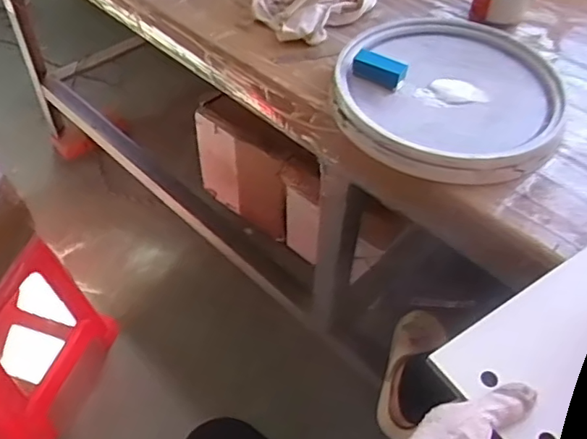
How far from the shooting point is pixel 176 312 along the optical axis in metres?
1.453

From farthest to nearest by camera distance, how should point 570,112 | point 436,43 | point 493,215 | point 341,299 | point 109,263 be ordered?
1. point 109,263
2. point 341,299
3. point 436,43
4. point 570,112
5. point 493,215

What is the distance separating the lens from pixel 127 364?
1.396 meters

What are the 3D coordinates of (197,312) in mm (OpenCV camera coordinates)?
(-251, 241, 1459)

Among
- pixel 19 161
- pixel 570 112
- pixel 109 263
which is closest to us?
pixel 570 112

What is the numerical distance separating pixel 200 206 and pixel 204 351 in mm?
374

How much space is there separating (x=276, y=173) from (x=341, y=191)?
46.7 cm

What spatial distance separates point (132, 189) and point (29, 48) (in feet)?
1.767

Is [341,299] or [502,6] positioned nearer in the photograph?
[502,6]

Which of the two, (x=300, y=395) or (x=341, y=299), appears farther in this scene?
(x=300, y=395)

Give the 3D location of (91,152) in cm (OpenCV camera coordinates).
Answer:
(-68.7, -22.9, 189.6)

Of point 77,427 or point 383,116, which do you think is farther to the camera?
point 77,427

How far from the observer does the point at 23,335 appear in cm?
146.5

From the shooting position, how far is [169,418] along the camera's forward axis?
4.446ft

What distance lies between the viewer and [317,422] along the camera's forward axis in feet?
4.538

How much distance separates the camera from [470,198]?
67.3 cm

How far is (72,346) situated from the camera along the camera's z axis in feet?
4.191

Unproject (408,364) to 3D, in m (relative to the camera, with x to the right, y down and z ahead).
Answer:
(0.209, 0.264, 1.024)

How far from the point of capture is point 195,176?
2172 millimetres

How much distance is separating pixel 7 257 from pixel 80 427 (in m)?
0.503

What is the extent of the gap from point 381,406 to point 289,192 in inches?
23.02

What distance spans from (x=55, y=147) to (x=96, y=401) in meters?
0.984

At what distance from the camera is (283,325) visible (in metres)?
1.469
